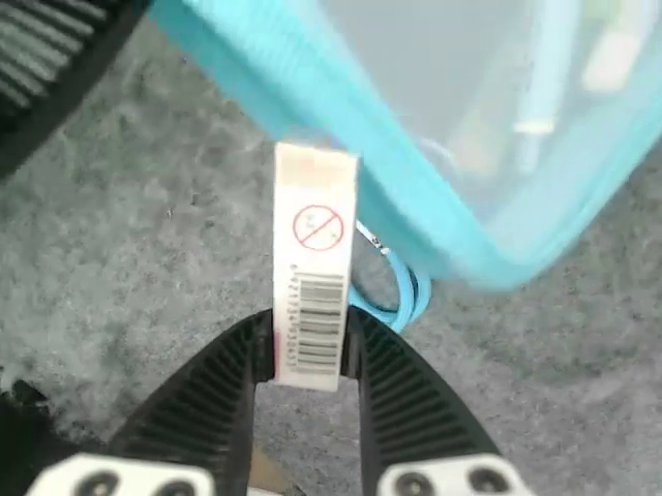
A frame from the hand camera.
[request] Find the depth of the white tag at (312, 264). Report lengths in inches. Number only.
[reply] 4.2
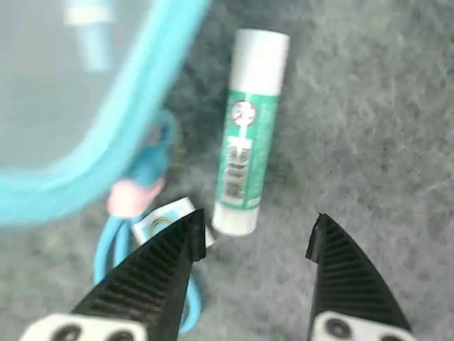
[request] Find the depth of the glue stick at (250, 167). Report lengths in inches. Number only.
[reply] 5.2
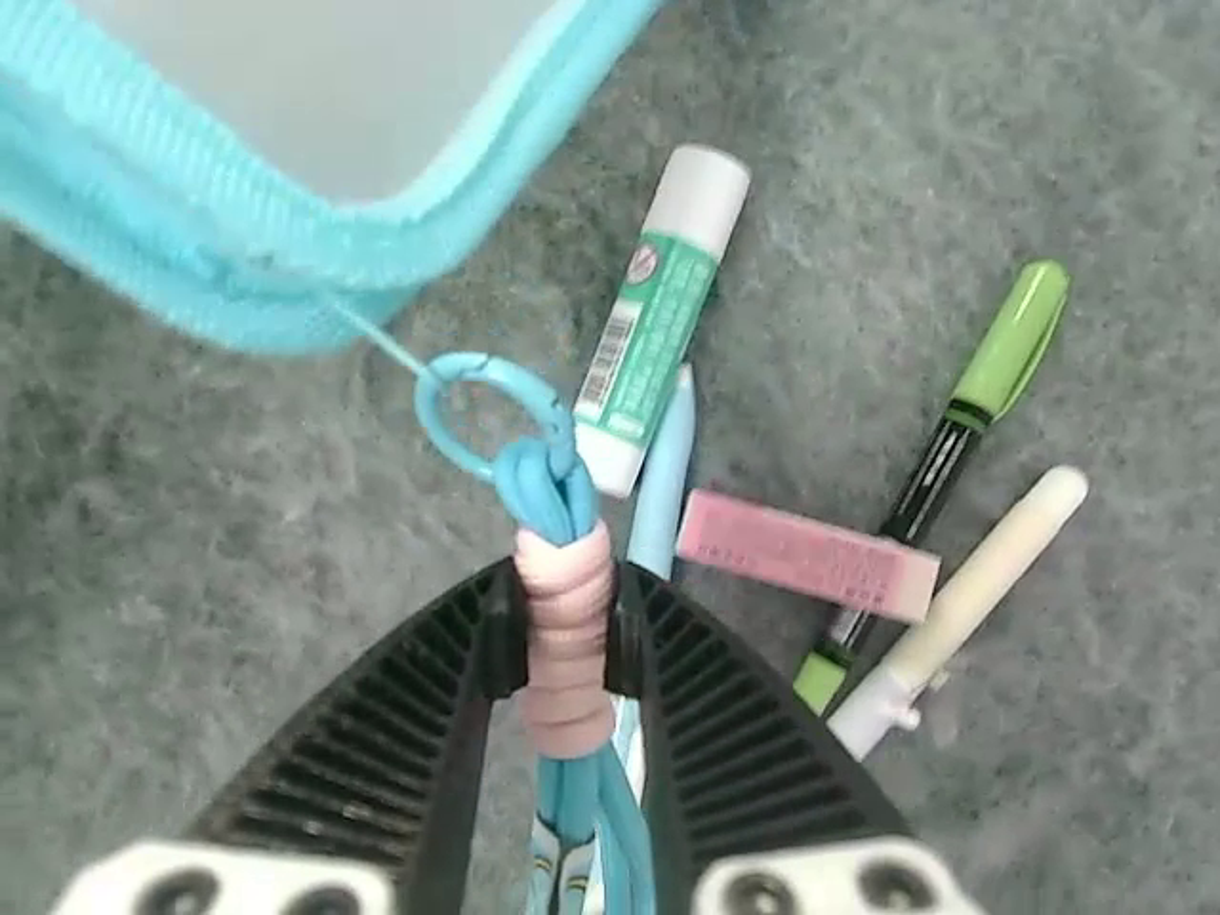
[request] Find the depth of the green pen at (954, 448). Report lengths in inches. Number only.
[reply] 8.5
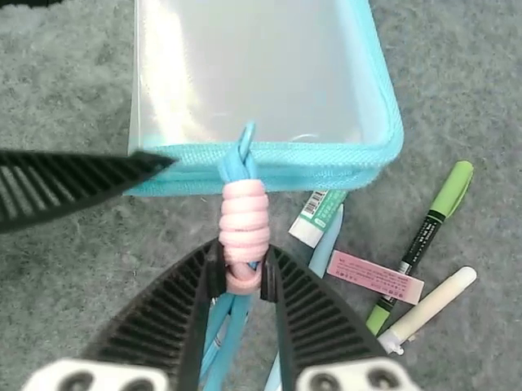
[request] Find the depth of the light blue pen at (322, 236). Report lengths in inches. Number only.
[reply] 9.4
